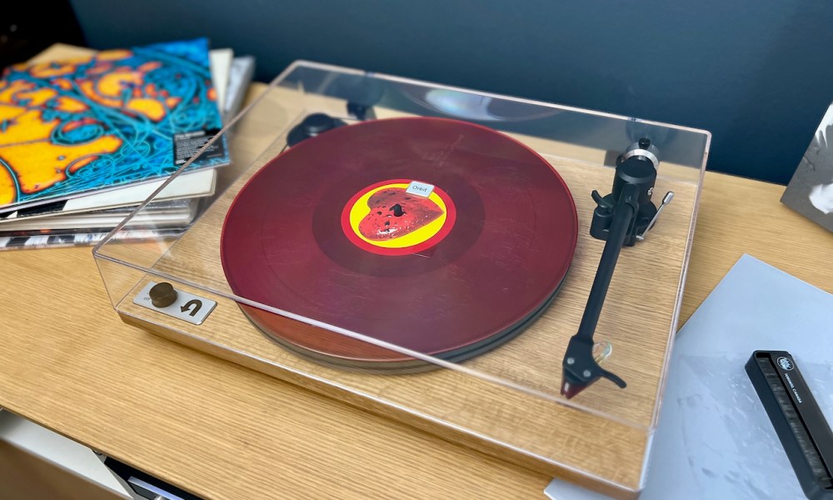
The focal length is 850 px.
distance the spot at (801, 192) to the red vinyl record located at (401, 240) (cm): 40
deeper object, the spot at (801, 192) vs the spot at (568, 87): spot at (568, 87)
depth of the red vinyl record located at (401, 240) (cm): 71
farther from camera (the spot at (277, 172) vs the spot at (398, 285)): spot at (277, 172)
